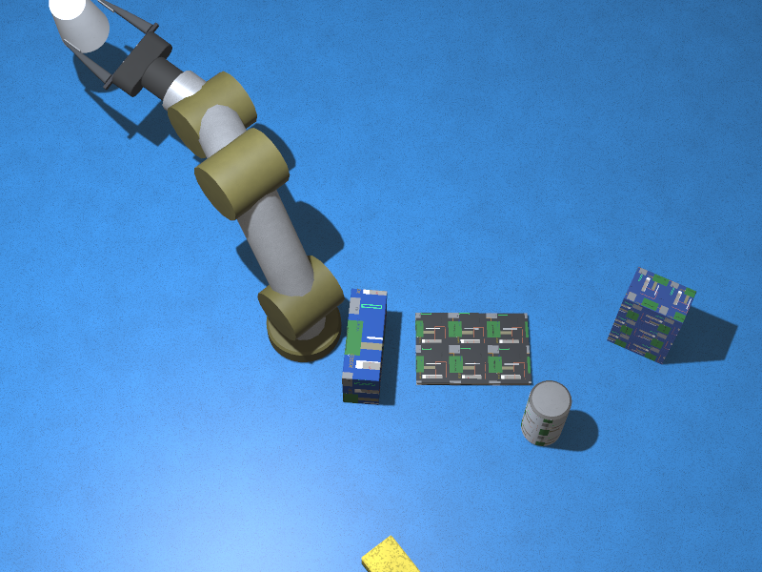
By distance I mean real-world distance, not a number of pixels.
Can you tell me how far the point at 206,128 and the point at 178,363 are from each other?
423 mm

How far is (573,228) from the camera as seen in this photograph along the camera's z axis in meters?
2.129

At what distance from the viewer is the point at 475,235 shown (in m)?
2.120

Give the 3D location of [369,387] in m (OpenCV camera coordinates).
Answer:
(-0.019, 0.162, 1.905)

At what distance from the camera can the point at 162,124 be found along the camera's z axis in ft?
7.310

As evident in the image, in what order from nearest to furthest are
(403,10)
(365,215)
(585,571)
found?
(585,571) → (365,215) → (403,10)

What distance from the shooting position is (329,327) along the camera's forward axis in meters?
1.994

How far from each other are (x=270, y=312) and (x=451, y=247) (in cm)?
37.3

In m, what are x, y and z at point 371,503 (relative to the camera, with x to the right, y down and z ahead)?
(-0.014, 0.344, 1.889)

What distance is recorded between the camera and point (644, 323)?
192.2cm

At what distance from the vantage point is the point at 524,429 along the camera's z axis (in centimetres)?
192.3

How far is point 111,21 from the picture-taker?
7.685 feet

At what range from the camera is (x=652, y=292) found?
1.892 meters

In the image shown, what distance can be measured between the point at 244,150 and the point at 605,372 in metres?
0.719

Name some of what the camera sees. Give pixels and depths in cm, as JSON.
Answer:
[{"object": "box", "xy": [364, 346], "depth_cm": 190.7}, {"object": "cup", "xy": [80, 23], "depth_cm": 187.3}]

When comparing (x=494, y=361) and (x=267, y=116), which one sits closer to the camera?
(x=494, y=361)

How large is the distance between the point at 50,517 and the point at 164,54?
0.750 m

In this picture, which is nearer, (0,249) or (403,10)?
(0,249)
